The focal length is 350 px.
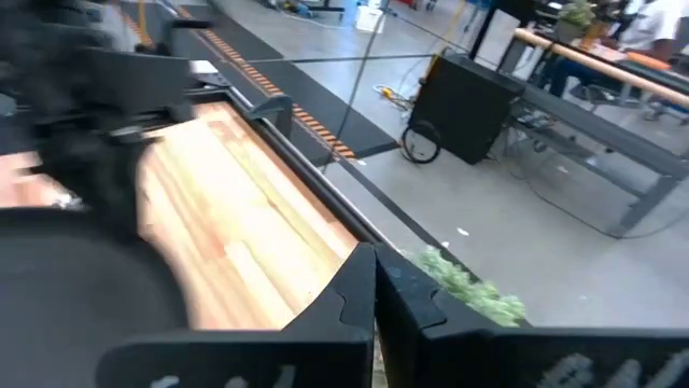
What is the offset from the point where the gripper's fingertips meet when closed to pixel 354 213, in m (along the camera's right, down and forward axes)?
(0.007, 0.005, 0.365)

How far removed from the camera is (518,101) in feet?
7.443

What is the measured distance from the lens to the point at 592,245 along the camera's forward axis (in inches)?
78.72

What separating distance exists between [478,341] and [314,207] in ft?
1.490

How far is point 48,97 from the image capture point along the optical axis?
0.212 m

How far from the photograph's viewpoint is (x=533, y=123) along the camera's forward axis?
2.477 m

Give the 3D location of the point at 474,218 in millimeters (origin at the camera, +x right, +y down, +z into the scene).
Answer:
(740, 123, 1943)

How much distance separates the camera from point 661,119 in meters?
3.020

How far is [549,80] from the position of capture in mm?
2624

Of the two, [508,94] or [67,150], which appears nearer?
[67,150]

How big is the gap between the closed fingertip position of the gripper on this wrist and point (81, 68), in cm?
22.1

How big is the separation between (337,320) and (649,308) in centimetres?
229.8

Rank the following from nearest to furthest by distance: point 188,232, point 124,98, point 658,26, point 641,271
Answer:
point 124,98 < point 188,232 < point 641,271 < point 658,26

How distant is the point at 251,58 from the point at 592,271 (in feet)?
9.168

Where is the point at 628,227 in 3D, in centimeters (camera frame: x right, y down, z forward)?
(174.0, 19.2, 209.4)

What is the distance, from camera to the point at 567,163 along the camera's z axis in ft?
8.955

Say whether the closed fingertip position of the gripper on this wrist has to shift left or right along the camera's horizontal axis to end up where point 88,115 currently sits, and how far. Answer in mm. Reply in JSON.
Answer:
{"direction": "left", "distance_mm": 176}

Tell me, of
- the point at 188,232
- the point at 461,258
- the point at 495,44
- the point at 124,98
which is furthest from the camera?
the point at 495,44

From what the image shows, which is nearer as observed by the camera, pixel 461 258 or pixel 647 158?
pixel 461 258

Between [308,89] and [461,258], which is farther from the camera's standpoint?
[308,89]

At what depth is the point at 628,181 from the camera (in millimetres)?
2202

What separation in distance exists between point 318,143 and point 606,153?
2.068 m

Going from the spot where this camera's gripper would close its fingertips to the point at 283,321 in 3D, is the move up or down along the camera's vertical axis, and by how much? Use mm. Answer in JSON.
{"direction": "down", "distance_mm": 109}

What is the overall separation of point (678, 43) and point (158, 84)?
9.764ft

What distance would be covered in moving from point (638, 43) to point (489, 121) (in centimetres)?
106.5

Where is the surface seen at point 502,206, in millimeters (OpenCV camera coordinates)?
(964, 61, 2086)

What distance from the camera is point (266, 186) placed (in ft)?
1.647
